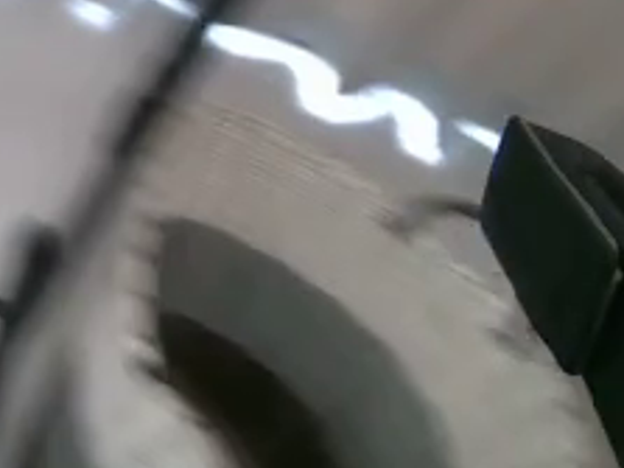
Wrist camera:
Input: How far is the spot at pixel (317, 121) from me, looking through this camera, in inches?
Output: 60.0 in.
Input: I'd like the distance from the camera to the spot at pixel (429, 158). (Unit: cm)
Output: 162.5 cm.
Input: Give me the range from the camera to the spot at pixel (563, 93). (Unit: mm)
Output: 1575 mm.
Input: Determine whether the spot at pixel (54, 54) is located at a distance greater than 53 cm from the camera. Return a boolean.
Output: True
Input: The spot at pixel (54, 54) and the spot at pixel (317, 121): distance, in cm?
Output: 45.2 cm.
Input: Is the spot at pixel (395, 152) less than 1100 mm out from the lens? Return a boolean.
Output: False
